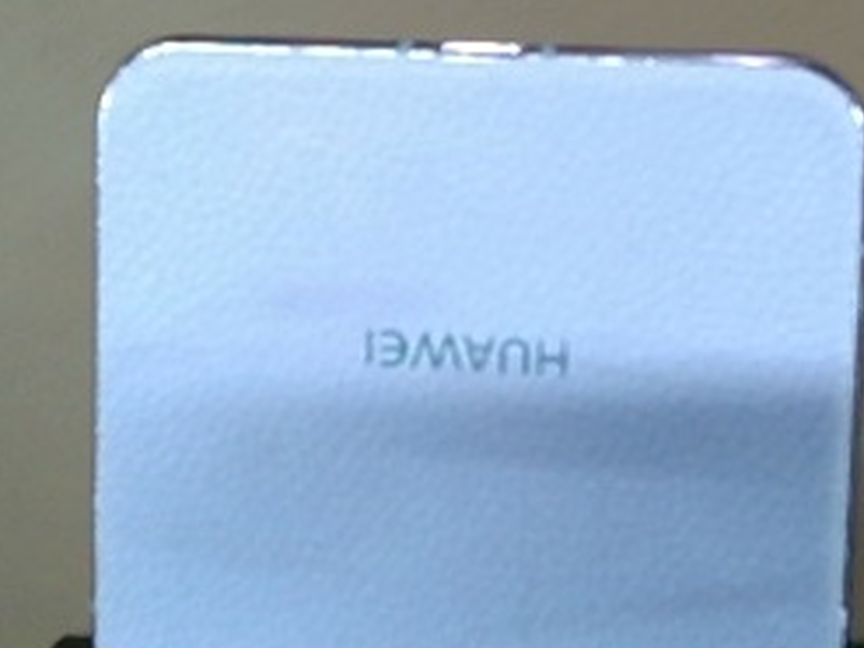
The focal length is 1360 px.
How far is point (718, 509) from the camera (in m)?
0.130
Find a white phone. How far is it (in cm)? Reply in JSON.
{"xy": [480, 324], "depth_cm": 13.0}
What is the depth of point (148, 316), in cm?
13.2
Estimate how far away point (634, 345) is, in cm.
12.9
